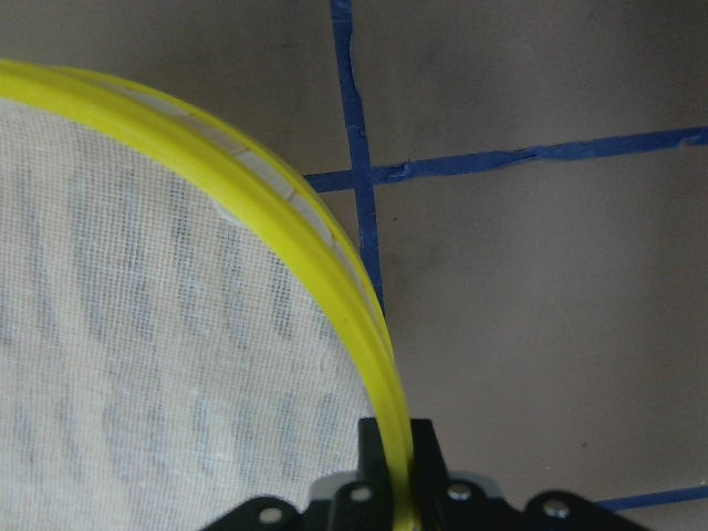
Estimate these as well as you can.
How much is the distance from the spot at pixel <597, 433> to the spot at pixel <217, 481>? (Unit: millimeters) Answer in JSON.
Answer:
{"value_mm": 256}
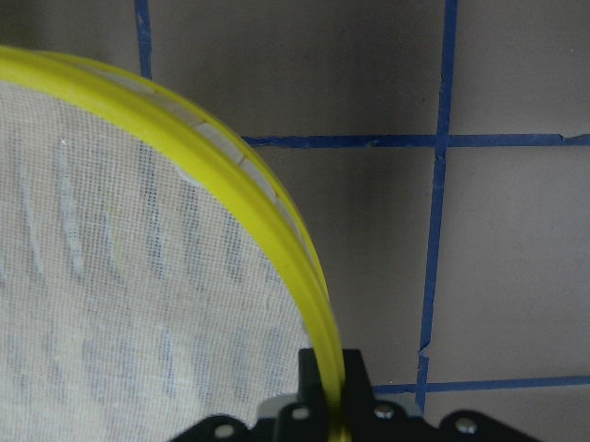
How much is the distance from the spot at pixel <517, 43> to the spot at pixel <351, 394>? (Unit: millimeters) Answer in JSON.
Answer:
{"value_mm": 331}
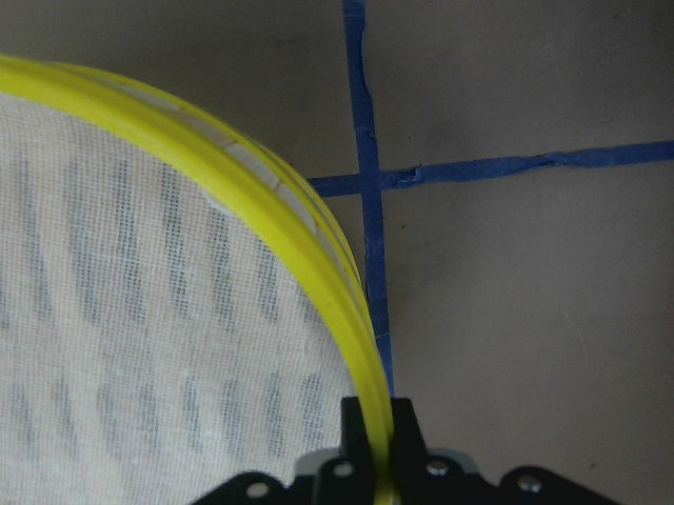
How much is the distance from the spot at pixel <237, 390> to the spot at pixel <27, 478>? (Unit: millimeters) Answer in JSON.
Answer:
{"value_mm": 106}
